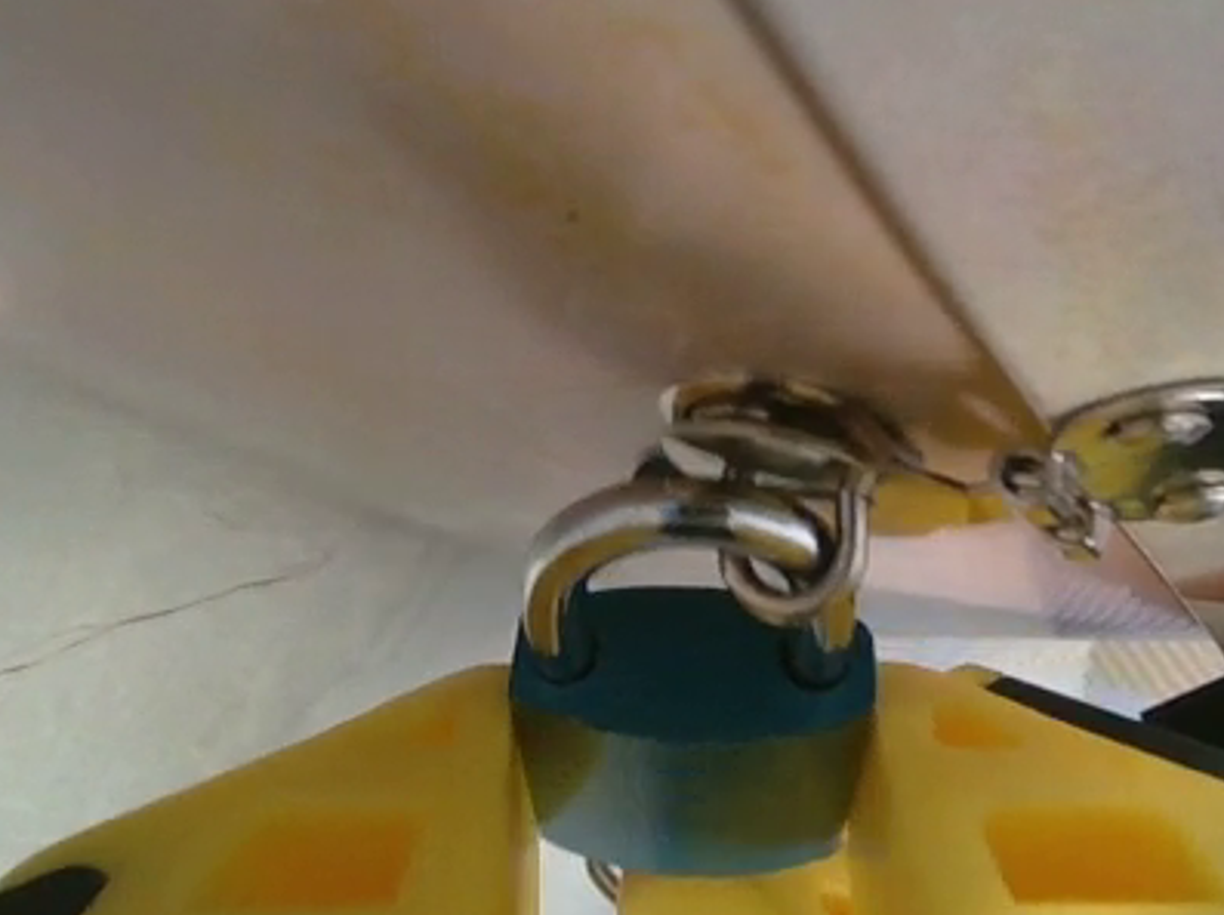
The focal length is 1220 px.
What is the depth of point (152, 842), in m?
0.065
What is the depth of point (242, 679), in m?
0.154
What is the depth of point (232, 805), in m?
0.070
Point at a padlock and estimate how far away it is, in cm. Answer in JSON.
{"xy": [689, 731], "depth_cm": 8.0}
